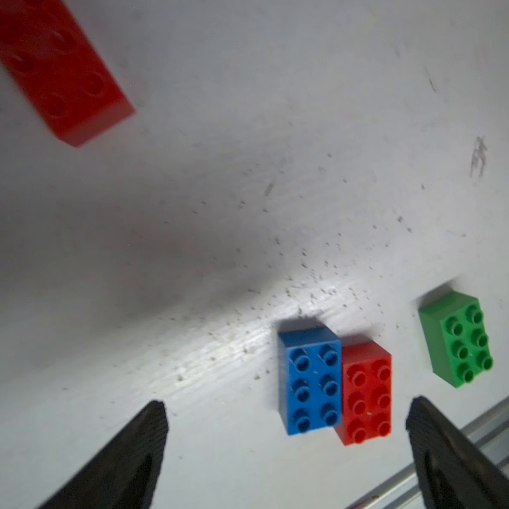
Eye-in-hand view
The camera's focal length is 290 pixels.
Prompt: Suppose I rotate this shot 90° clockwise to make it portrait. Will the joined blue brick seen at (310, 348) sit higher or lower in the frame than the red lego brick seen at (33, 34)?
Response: lower

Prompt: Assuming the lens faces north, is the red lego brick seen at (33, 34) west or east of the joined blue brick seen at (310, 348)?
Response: west

